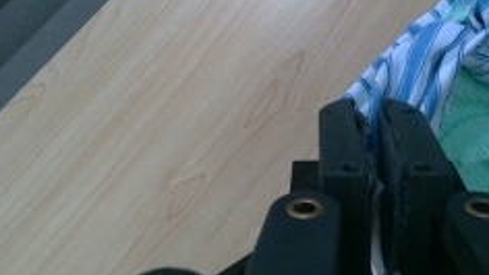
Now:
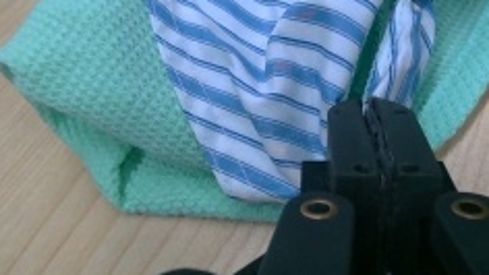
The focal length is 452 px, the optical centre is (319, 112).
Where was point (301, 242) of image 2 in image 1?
on the gripper
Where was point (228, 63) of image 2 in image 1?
out of view
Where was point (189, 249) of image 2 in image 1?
out of view
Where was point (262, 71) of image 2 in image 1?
out of view
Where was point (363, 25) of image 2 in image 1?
out of view
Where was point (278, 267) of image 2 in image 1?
on the gripper
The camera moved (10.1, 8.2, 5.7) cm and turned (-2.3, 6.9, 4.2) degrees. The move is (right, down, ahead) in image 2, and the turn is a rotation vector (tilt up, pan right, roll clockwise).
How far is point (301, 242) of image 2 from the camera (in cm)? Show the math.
Match in image 1: it moves with the camera, so can't triangulate
Estimated depth ≈ 6.4 cm
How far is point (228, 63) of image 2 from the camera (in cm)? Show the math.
Match in image 1: out of view, so can't triangulate
Estimated depth ≈ 11.4 cm
